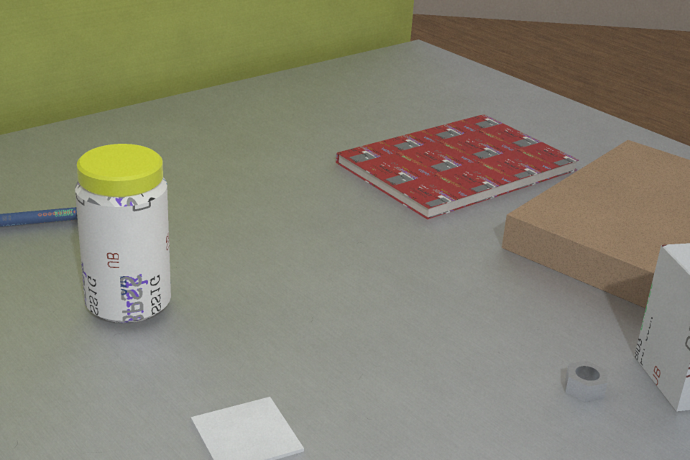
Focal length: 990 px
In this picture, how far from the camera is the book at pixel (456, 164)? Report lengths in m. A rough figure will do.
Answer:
0.95
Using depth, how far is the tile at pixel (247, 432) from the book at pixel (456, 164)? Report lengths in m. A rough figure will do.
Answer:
0.42
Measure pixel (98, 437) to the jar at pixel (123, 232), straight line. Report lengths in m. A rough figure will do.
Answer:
0.14
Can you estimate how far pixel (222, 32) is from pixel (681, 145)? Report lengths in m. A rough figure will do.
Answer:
0.53
